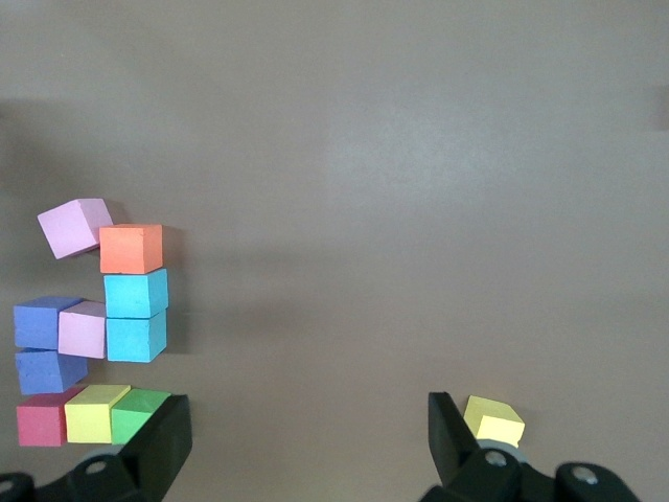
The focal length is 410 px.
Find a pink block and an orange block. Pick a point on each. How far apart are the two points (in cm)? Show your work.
Pink block: at (70, 225), depth ≈ 52.5 cm
Orange block: at (131, 248), depth ≈ 53.5 cm
Offset in the image plane ≈ 8.1 cm
Depth offset = 53.5 - 52.5 = 1.0 cm
Straight-line distance = √(offset in the image plane² + depth offset²) = √(8.1² + 1.0²) = 8.2 cm
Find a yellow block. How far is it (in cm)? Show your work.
Pixel: (89, 408)
Edges: (97, 385), (97, 442)
Size in the image = 442 - 385 = 57 px
Physical size ≈ 8.3 cm
Distance = focal length × physical size / size in the image = 410 × 8.3 / 57 = 59.7 cm
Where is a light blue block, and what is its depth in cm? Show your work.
Pixel: (136, 297)
Edges: (135, 275), (138, 317)
Size in the image = √((138 - 135)² + (317 - 275)²) = 42 px
Physical size ≈ 5.9 cm
Distance = focal length × physical size / size in the image = 410 × 5.9 / 42 = 57.6 cm
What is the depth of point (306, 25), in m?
0.551
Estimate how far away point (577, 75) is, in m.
0.556
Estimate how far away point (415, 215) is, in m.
0.585
